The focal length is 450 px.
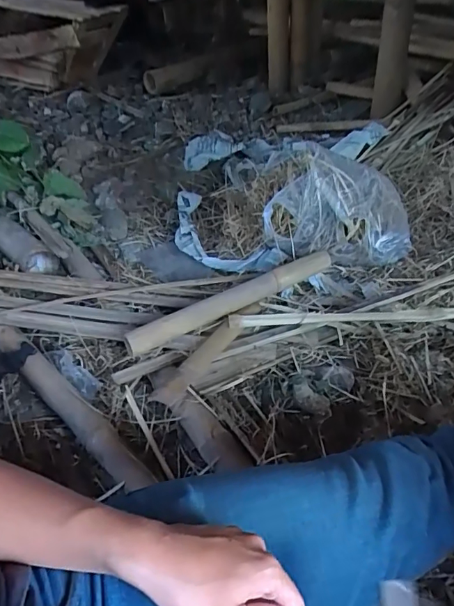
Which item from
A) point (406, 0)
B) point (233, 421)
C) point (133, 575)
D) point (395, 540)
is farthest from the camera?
point (406, 0)

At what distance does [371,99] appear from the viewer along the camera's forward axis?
1740 millimetres

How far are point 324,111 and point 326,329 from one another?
3.969 ft

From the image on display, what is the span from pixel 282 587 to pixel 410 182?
3.652ft

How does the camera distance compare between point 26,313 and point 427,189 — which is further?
point 427,189

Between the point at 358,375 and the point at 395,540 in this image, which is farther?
the point at 358,375

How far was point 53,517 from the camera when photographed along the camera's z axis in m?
0.321

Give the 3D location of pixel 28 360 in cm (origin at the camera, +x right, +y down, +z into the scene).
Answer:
(-35.2, 10.2, 80.2)

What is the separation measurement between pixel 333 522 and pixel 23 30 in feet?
7.430

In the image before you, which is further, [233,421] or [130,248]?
[130,248]

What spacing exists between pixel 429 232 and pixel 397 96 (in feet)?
2.839

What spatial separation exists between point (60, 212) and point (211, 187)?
0.500 m

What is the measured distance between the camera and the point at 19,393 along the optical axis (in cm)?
80.3

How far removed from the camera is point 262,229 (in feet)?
3.312

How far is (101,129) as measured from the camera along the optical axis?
171.6 centimetres

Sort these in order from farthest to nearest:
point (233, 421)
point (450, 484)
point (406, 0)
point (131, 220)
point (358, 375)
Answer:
1. point (406, 0)
2. point (131, 220)
3. point (358, 375)
4. point (233, 421)
5. point (450, 484)

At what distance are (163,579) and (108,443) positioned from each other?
41.1 centimetres

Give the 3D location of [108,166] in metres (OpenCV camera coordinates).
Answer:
(-0.392, -0.449, 1.487)

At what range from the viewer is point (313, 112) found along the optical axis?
1790 mm

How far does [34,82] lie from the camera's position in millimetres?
2034

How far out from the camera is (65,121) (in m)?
1.812

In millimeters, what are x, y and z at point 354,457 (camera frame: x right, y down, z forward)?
(146, 178, 516)

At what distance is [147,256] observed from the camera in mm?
1083
